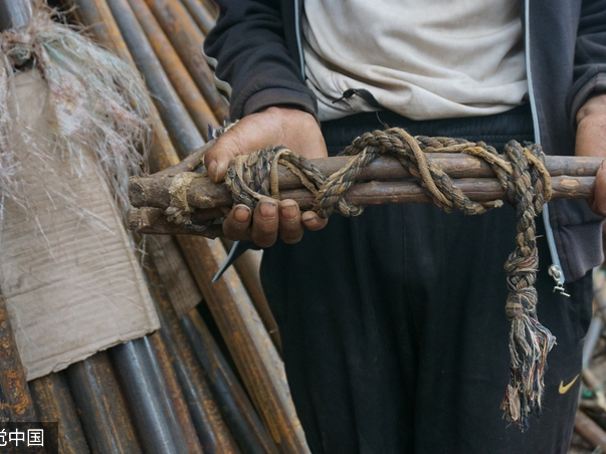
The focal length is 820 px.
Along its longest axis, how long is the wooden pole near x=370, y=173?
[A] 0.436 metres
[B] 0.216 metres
A

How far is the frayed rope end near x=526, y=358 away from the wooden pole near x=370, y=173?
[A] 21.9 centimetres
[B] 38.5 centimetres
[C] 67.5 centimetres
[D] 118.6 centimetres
A

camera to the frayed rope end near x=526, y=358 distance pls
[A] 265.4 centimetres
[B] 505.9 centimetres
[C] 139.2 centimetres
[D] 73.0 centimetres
D

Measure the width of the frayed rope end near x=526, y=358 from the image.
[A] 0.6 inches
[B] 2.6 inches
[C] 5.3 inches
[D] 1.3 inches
D

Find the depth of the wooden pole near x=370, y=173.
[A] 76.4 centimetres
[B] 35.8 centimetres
A

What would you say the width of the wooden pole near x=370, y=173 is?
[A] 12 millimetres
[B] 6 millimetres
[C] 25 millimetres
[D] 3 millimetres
C

